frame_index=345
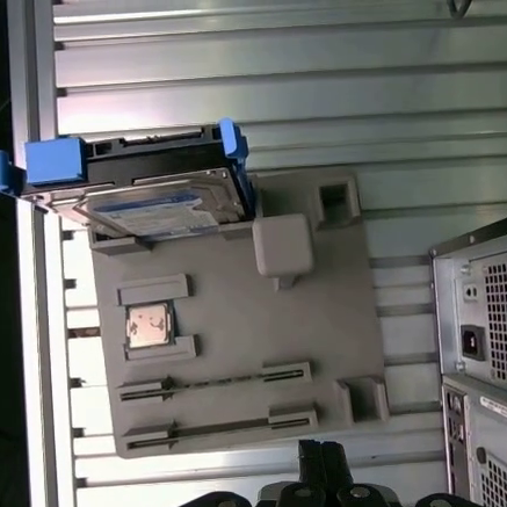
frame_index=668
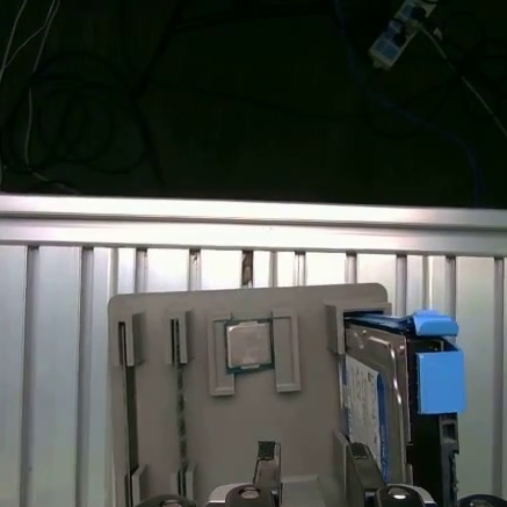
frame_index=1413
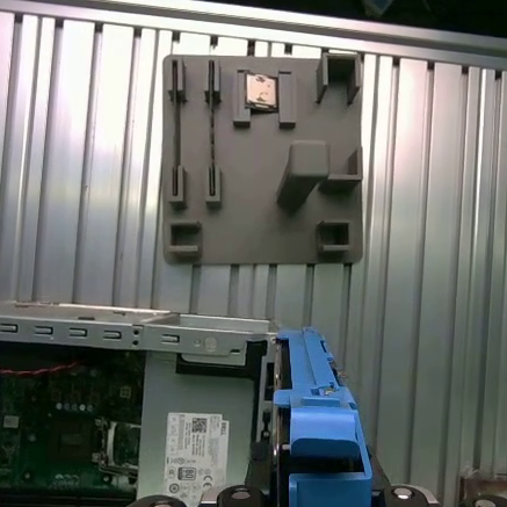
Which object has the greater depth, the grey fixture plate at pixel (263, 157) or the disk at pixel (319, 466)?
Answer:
The grey fixture plate
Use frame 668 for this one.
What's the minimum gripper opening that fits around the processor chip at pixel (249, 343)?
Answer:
0.032 metres
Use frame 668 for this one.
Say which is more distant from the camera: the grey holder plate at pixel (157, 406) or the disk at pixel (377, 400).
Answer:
The grey holder plate
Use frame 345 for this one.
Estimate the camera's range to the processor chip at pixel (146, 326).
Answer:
0.352 metres
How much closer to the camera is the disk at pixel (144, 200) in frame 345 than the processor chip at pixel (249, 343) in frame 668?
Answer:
0.087 metres
